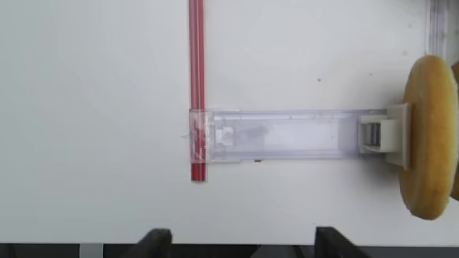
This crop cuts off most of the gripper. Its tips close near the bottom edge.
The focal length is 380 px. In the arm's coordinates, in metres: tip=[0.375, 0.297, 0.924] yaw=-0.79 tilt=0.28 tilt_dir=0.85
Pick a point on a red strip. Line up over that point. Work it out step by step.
Red strip: at (197, 83)
Going straight down, the gripper lands at: (245, 183)
Offset right in the picture ~ -0.034 m
Offset up in the picture ~ 0.073 m
Picture right, in the arm's axes = (cos(yaw), sin(yaw)) = (cos(-0.79), sin(-0.79)) = (0.704, -0.710)
Picture up, in the arm's axes = (-sin(yaw), cos(yaw)) = (0.710, 0.704)
Move = offset right * picture right + offset up * picture up = -0.034 * (0.704, -0.710) + 0.073 * (0.710, 0.704) = (0.028, 0.076) m
Goal = tip + move = (0.375, 0.297) + (0.028, 0.076) = (0.403, 0.373) m
Distance to move = sqrt(0.028**2 + 0.076**2) = 0.081 m
Already lined up (within 0.02 m)? 0.081 >= 0.02, so no
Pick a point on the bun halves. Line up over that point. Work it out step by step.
Bun halves: at (445, 138)
Going straight down, the gripper lands at: (245, 183)
Offset right in the picture ~ 0.094 m
Offset up in the picture ~ 0.035 m
Picture right, in the arm's axes = (cos(yaw), sin(yaw)) = (cos(-0.79), sin(-0.79)) = (0.704, -0.710)
Picture up, in the arm's axes = (-sin(yaw), cos(yaw)) = (0.710, 0.704)
Move = offset right * picture right + offset up * picture up = 0.094 * (0.704, -0.710) + 0.035 * (0.710, 0.704) = (0.091, -0.042) m
Goal = tip + move = (0.375, 0.297) + (0.091, -0.042) = (0.466, 0.255) m
Distance to move = sqrt(0.091**2 + (-0.042)**2) = 0.100 m
Already lined up (within 0.02 m)? 0.100 >= 0.02, so no
